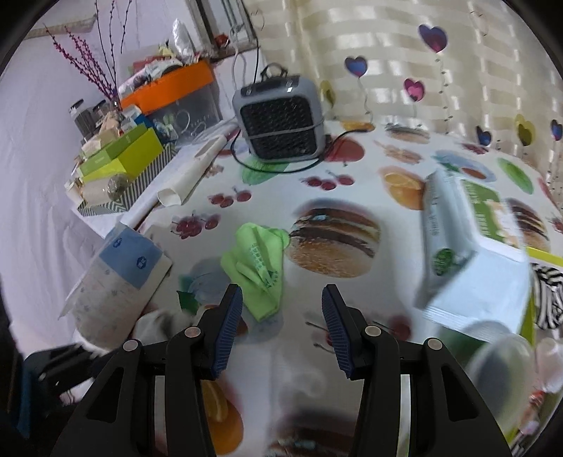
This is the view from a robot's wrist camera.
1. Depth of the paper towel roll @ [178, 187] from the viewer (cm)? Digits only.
30.1
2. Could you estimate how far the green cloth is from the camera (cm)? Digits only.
19.4
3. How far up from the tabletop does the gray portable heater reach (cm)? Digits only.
12.9
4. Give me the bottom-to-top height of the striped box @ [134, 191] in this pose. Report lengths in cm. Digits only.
1.6
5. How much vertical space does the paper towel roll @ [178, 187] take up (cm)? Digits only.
3.7
